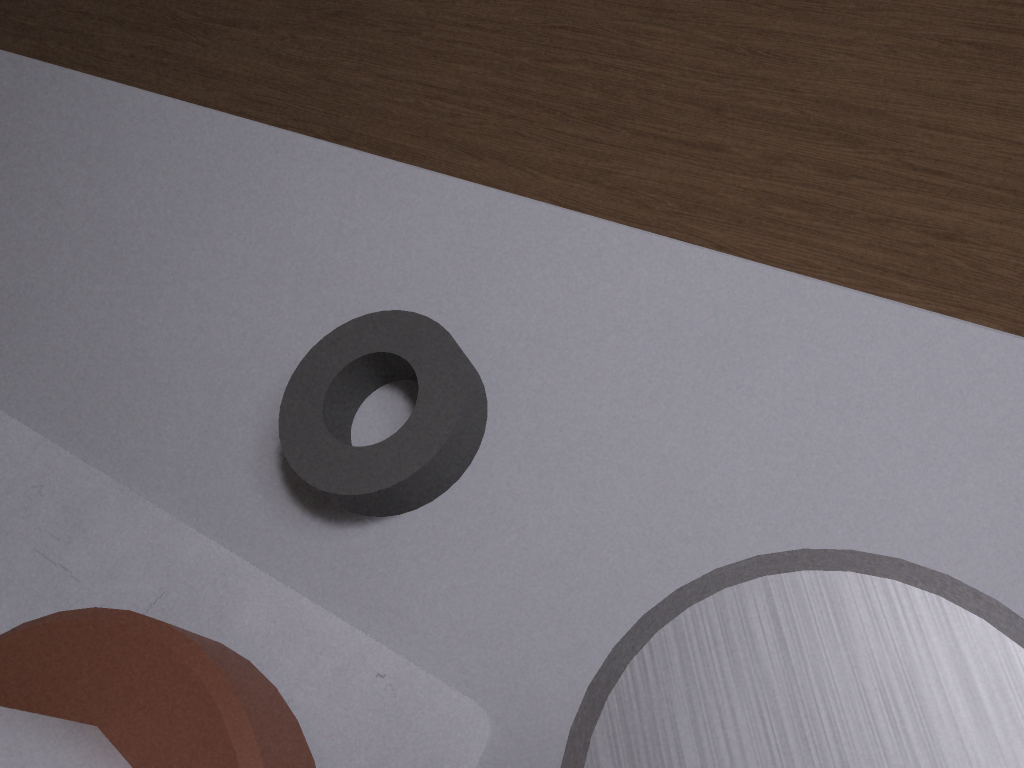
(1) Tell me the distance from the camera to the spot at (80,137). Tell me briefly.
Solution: Its depth is about 42.1 cm.
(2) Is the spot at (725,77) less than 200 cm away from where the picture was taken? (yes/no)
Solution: Yes.
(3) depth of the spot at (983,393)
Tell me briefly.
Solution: The camera is 23.7 cm from the spot at (983,393).
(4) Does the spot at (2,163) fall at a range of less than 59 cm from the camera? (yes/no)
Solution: Yes.
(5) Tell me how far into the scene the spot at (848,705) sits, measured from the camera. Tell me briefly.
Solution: It's roughly 10.3 cm from the lens.
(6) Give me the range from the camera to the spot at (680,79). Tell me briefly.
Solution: Looks like 116.5 cm.
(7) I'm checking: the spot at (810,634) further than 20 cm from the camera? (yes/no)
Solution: No.
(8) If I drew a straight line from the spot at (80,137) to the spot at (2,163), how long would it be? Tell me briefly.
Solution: 4.4 cm or so.
